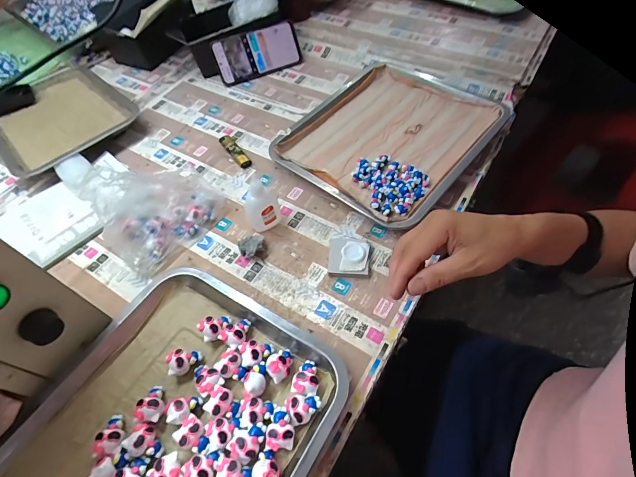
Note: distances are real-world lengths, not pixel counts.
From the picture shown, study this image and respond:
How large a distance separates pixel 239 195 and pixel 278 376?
10.73 inches

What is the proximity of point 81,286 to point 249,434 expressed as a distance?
295 mm

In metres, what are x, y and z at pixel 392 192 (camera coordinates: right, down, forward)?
(0.101, -0.062, 0.484)

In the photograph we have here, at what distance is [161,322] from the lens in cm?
41.6

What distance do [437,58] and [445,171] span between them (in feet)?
0.752

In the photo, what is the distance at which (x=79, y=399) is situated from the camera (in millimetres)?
366

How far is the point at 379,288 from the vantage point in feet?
1.392

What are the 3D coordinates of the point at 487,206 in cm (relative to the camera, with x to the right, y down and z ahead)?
(55.5, -10.5, 117.1)

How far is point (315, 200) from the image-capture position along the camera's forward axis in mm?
505

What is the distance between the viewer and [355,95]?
62.6cm

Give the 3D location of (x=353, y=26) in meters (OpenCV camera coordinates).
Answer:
(0.065, -0.385, 0.649)

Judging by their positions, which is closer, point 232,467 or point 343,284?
point 232,467

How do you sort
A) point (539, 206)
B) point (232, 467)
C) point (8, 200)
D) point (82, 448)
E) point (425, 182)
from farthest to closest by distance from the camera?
point (539, 206)
point (8, 200)
point (425, 182)
point (82, 448)
point (232, 467)

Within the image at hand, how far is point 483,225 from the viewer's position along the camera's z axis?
32.6 cm

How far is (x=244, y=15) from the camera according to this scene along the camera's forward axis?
2.014 feet

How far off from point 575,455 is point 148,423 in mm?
419

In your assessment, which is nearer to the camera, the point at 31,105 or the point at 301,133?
the point at 301,133

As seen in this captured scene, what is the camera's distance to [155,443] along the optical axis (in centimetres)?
33.4

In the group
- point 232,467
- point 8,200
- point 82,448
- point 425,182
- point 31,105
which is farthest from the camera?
point 31,105

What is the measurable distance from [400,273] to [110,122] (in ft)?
1.848

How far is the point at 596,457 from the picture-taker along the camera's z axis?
0.345 meters

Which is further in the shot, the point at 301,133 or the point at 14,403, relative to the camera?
the point at 301,133

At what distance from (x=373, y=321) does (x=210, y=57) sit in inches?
20.89
